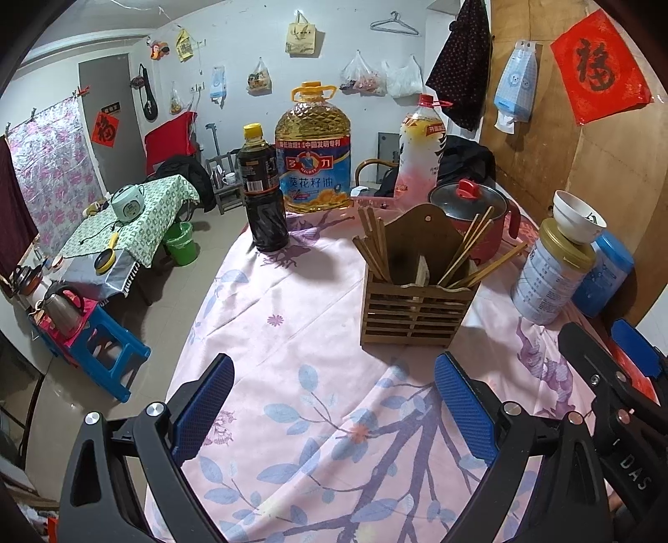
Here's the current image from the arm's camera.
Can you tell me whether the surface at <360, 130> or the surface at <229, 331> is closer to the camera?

The surface at <229, 331>.

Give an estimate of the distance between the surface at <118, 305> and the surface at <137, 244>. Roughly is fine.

25 in.

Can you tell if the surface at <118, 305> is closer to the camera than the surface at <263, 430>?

No.

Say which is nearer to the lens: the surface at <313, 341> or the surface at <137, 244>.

The surface at <313, 341>.

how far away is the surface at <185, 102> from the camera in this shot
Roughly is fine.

72 in.

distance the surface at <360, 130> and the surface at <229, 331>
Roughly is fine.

95 in.

